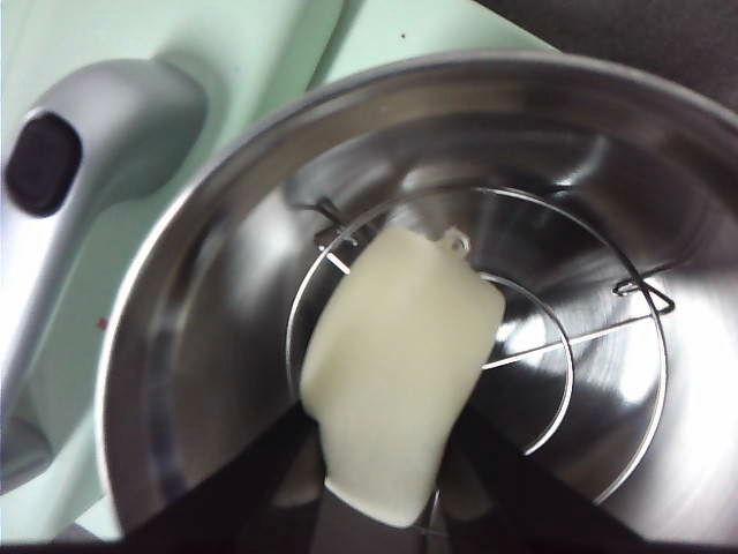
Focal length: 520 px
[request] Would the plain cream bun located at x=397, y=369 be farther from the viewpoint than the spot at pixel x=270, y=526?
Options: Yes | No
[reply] Yes
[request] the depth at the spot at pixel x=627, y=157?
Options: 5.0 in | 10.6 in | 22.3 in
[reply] 5.0 in
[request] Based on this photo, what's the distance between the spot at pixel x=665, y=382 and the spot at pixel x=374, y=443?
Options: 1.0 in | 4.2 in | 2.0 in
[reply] 4.2 in
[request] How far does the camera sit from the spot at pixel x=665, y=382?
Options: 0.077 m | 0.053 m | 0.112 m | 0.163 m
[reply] 0.163 m
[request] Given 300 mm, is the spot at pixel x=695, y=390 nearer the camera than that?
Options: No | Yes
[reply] Yes
